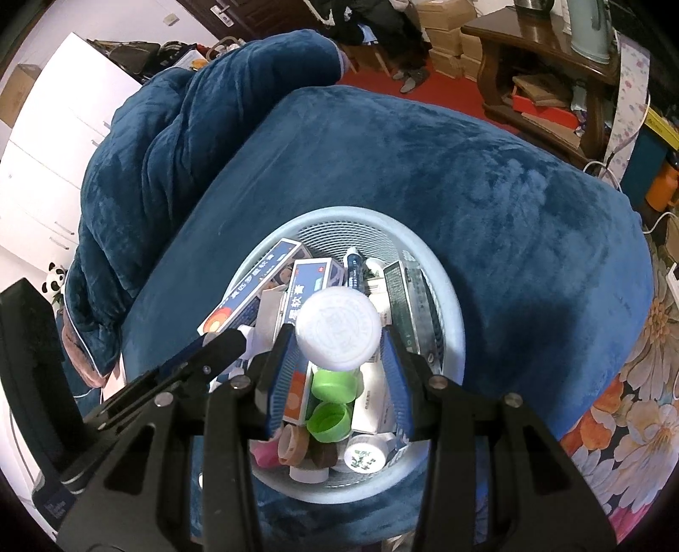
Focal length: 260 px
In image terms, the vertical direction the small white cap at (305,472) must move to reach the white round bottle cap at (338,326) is up.
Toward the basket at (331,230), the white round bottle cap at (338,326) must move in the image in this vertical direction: up.
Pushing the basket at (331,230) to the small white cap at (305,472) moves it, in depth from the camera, closer
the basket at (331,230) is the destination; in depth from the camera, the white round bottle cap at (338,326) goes farther
